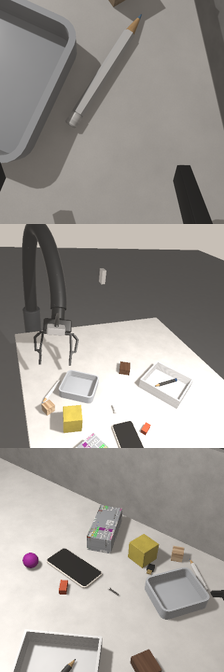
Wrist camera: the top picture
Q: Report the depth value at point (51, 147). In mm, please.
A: about 197 millimetres
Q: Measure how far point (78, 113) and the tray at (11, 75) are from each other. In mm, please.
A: about 62 millimetres
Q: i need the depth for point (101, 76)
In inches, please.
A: about 7.9 inches
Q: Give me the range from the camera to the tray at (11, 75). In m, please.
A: about 0.198 metres
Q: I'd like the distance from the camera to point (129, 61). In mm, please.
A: about 214 millimetres
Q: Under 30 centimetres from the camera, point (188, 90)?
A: yes
